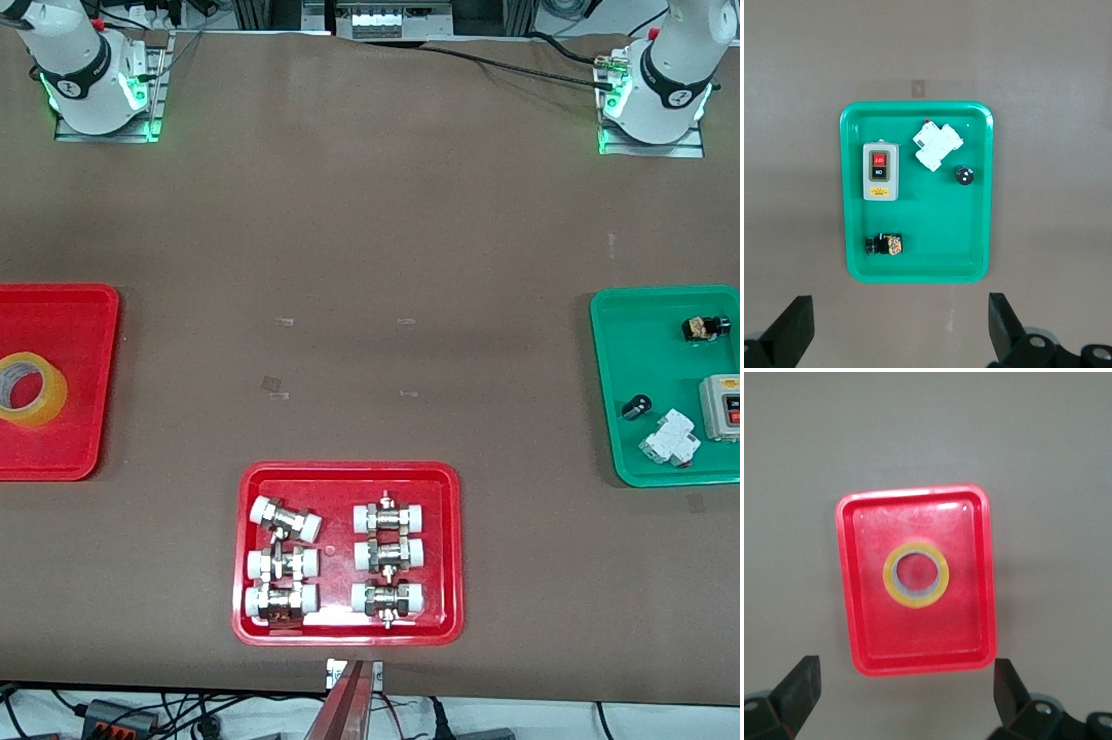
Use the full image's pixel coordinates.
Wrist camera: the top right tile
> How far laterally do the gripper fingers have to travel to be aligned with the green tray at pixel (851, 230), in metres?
0.117 m left.
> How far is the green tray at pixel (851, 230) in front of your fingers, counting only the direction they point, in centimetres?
Roughly 37.3 cm.
